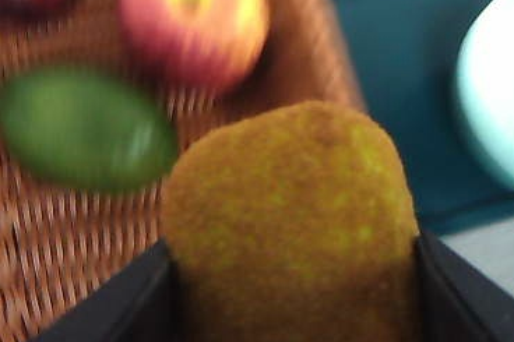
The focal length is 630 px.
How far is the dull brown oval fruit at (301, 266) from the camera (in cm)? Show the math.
Actual size: about 4.0 cm
Opposite edges: (178, 268), (414, 266)
Size in pixels = sqrt((414 - 178)^2 + (268 - 266)^2) = 236 px
Depth = focal length * actual size / size in pixels = 630 * 4.0 / 236 = 10.7 cm
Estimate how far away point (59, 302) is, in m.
0.285
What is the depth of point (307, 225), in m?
0.103
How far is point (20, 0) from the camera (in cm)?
29.3
